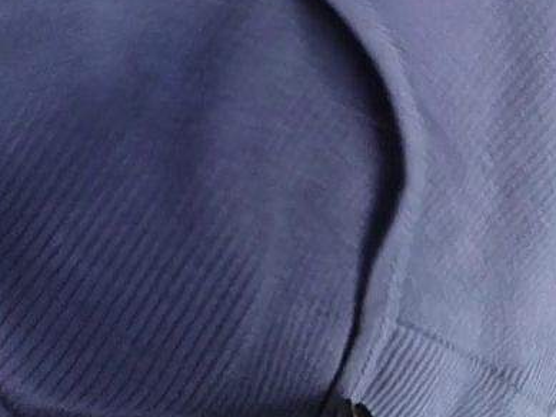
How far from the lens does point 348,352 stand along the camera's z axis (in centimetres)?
9.6

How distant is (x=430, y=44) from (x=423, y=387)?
0.07 meters

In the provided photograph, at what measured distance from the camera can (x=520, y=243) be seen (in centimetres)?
10.4

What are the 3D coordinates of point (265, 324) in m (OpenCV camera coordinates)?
(-0.002, 0.022, 0.090)

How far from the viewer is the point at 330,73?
82mm

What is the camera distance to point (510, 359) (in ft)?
0.38

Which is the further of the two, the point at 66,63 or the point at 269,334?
the point at 269,334

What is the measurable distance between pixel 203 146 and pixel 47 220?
0.03 meters

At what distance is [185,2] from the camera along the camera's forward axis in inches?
2.83

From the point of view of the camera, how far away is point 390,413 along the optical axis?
0.345 ft

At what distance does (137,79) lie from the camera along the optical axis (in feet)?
0.24

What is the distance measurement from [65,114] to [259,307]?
4.8 cm

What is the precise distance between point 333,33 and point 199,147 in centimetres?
3.0

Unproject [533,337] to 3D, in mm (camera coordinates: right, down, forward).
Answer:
(68, 36, 116)

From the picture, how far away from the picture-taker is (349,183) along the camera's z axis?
88 mm

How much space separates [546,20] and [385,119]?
4.5cm

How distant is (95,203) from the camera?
0.08 metres

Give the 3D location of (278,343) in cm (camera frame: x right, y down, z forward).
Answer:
(0.0, 2.6, 9.1)

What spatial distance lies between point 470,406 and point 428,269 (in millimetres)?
47
